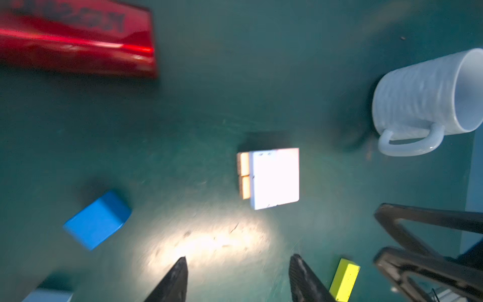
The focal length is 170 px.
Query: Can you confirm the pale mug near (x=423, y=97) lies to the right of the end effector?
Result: yes
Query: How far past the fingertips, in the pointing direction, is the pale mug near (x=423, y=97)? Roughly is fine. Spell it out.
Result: one hundred fifty-nine millimetres
